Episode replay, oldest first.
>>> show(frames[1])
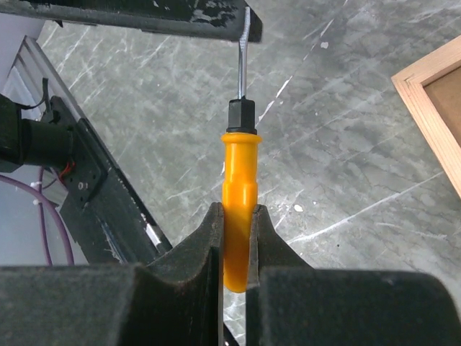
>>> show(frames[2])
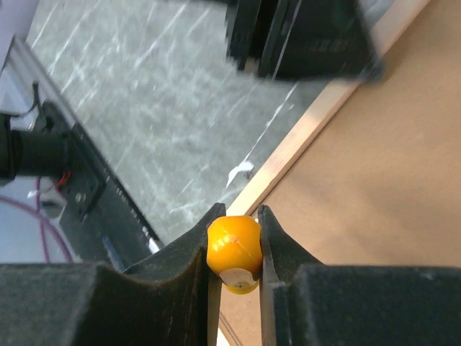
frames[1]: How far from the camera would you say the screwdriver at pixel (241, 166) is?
14 cm
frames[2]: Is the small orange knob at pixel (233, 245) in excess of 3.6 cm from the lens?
yep
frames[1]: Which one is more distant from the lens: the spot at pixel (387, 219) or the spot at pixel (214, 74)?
the spot at pixel (214, 74)
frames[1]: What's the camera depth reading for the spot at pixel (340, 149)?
25 cm
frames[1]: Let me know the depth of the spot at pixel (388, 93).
23 cm
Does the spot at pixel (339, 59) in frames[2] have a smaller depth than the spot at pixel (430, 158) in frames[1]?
yep
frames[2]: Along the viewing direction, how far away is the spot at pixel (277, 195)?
25 cm
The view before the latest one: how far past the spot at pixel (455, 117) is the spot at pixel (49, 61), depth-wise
37 cm
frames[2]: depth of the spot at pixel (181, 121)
33 cm
